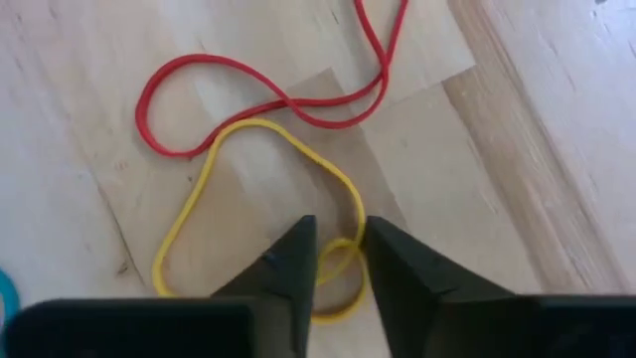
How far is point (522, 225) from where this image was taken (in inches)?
3.79

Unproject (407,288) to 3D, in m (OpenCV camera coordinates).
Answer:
(0.020, 0.024, 0.072)

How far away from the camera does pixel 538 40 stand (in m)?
0.09

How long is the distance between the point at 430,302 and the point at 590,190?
7.3 cm

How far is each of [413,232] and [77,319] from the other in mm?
82

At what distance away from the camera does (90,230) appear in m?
0.09

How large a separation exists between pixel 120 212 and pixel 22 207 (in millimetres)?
31

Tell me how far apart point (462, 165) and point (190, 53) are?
84mm

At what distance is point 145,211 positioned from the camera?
87mm

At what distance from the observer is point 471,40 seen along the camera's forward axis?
0.09 metres

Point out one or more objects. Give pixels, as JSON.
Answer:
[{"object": "red rubber band", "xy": [268, 94]}, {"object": "yellow rubber band", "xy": [260, 189]}]

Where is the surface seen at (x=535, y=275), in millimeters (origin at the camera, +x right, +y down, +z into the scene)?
(66, 29, 97)

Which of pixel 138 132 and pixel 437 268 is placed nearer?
pixel 437 268

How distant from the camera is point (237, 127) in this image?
0.302 feet

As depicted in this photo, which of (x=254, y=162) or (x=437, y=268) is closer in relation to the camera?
(x=437, y=268)

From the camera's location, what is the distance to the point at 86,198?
0.09 m

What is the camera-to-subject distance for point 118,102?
0.299 feet
